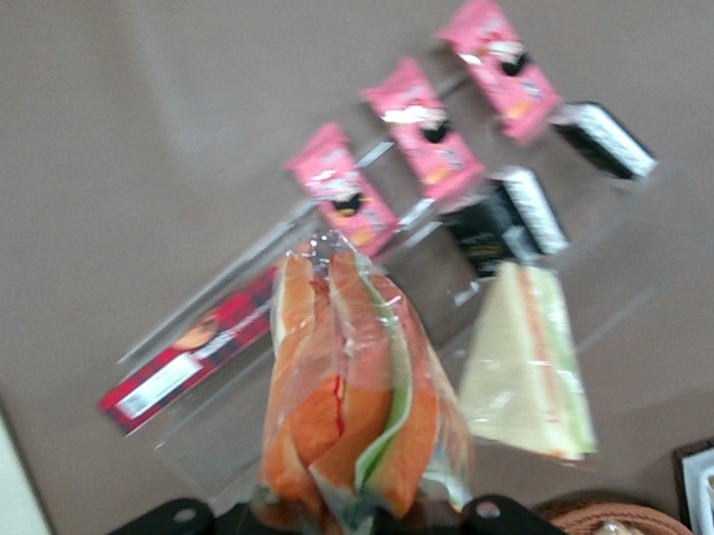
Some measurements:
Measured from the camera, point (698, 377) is 58.5cm away.
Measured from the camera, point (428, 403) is 11.5cm away.
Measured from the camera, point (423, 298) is 54.8cm away.
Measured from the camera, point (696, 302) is 57.0cm away.
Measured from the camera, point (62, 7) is 49.6cm away.
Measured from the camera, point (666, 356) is 57.9cm away.
